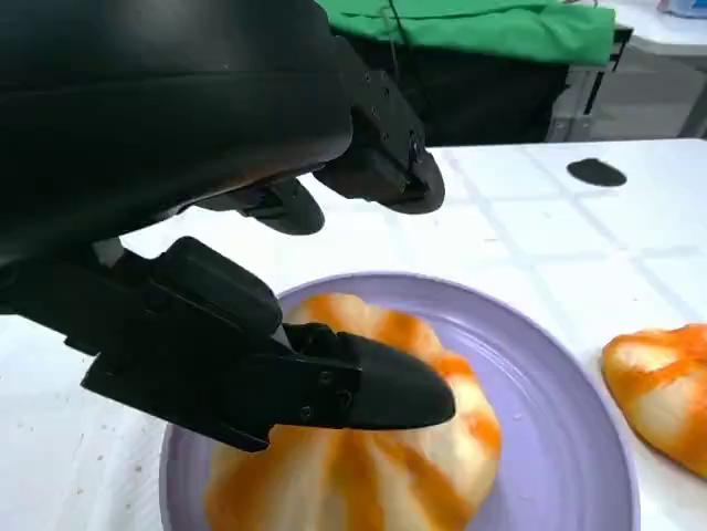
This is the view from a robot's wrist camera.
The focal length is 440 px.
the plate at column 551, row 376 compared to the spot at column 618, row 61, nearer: plate at column 551, row 376
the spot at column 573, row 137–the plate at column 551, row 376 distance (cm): 65
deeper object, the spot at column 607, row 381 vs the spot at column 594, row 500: spot at column 607, row 381
